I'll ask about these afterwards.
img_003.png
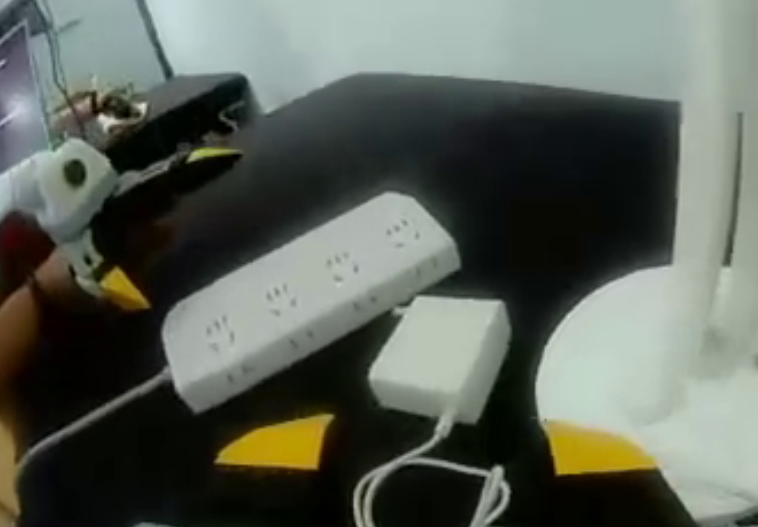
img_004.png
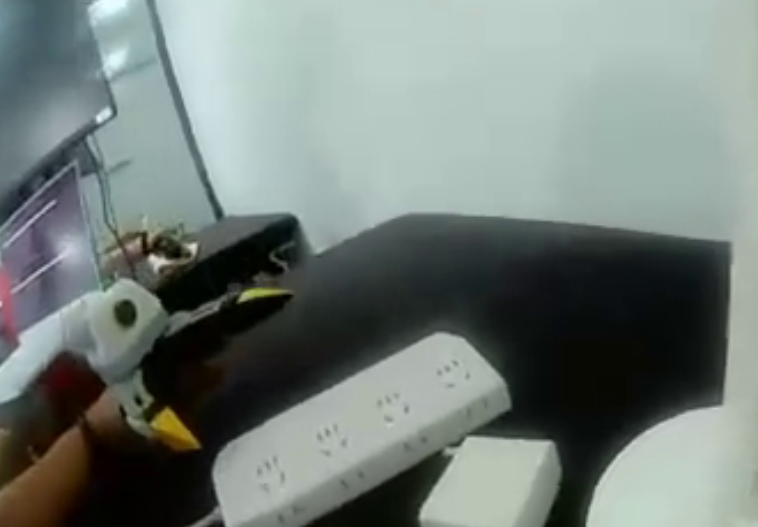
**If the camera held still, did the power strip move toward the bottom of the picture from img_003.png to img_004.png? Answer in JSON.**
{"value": "yes"}

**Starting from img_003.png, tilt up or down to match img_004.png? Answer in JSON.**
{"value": "up"}

